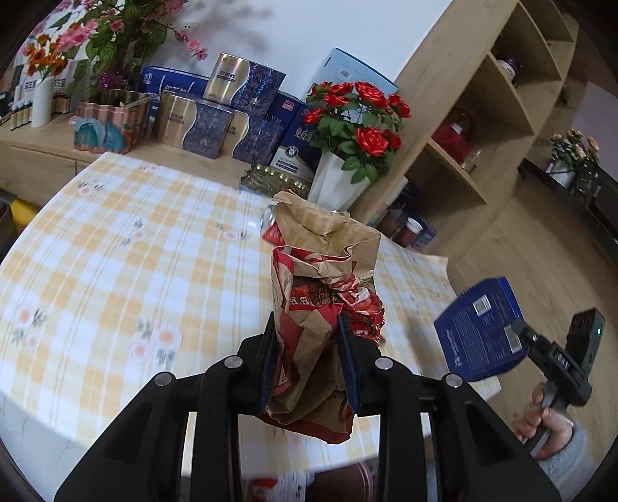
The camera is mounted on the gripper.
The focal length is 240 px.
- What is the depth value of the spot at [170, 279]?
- 29.1 cm
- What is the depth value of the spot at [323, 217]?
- 15.9 cm
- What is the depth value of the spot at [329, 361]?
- 11.4 cm
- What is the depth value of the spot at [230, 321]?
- 29.7 cm
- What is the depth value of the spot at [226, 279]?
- 34.4 cm
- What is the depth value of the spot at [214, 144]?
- 63.1 cm
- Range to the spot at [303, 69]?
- 65.9 cm
